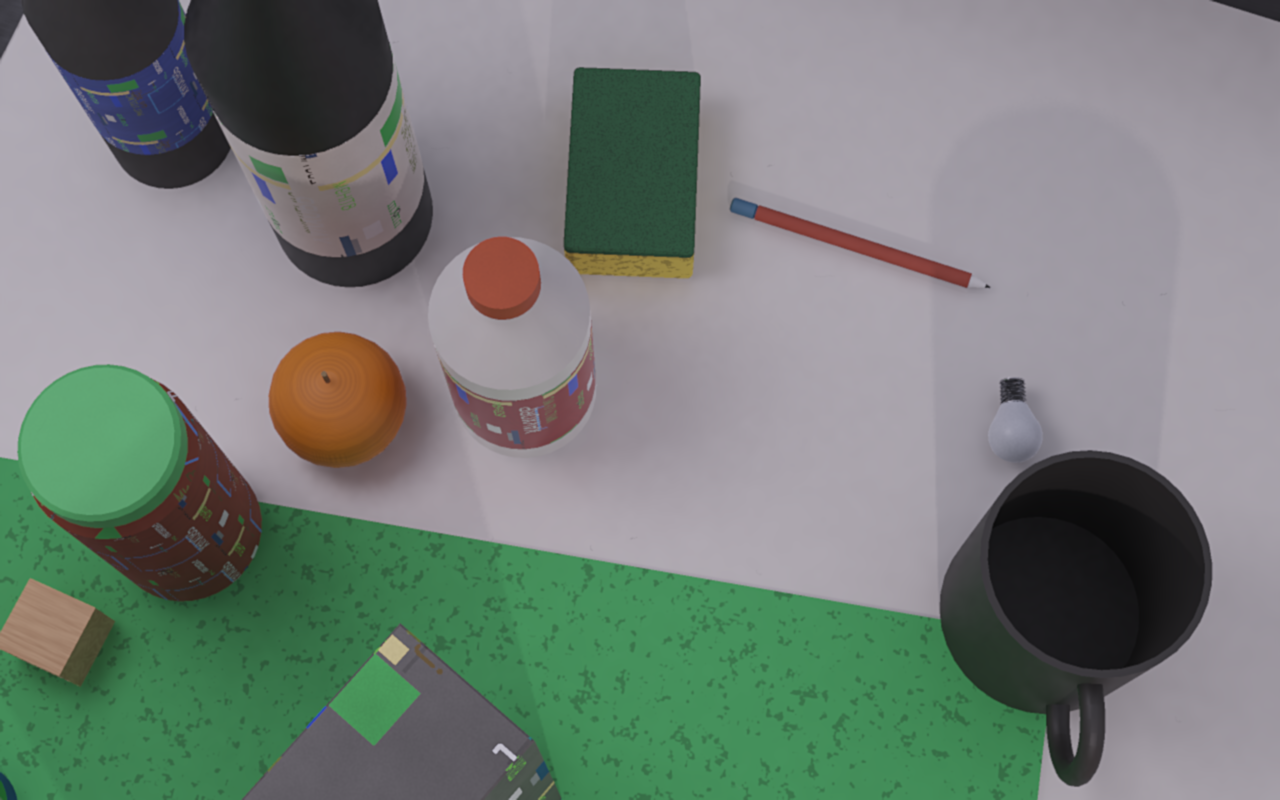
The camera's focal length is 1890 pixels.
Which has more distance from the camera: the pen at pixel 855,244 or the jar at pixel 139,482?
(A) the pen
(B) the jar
(A)
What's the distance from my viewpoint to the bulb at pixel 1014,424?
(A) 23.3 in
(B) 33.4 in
(B)
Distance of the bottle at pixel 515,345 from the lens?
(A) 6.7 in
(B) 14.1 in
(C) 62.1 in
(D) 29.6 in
(D)
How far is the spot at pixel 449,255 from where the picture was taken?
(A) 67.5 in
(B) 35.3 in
(B)
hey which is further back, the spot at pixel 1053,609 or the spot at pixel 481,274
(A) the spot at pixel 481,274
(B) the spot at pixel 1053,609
(B)
